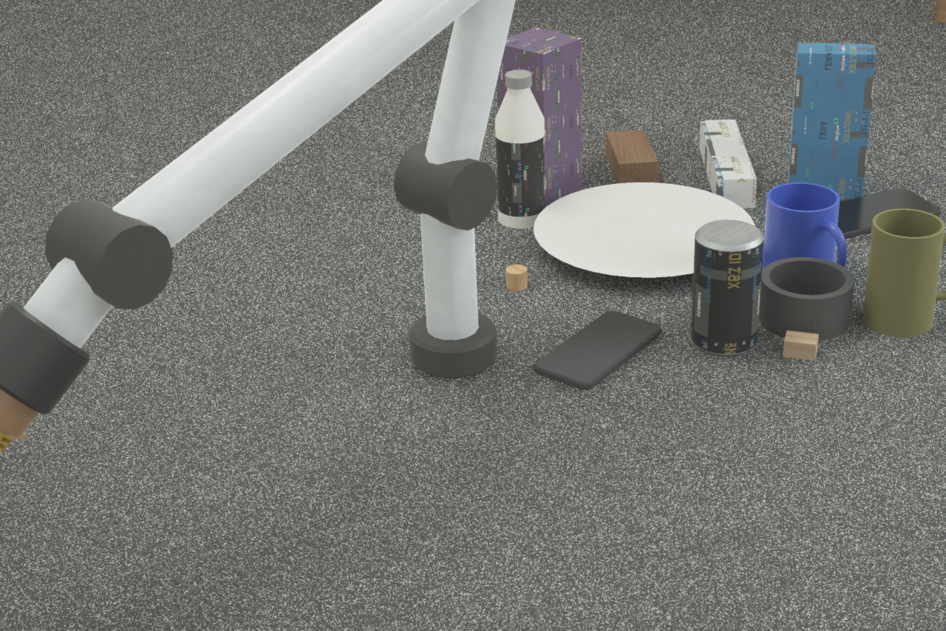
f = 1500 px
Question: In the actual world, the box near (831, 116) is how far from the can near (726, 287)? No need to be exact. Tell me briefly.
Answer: Roughly 0.4m in a straight line.

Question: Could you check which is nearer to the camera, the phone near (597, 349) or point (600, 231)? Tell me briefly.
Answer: The phone near (597, 349), it seems.

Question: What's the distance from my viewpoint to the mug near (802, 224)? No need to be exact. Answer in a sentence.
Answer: It's roughly 1.6m from the lens.

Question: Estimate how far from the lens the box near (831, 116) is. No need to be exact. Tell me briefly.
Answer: Maybe 1.7m.

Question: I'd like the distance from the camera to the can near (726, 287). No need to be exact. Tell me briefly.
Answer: About 1.4m.

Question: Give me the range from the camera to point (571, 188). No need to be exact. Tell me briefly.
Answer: About 1.8m from the camera.

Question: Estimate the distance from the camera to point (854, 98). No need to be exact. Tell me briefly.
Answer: 1.7m, roughly.

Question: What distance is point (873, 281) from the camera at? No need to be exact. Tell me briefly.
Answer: Estimated at 1.5m.

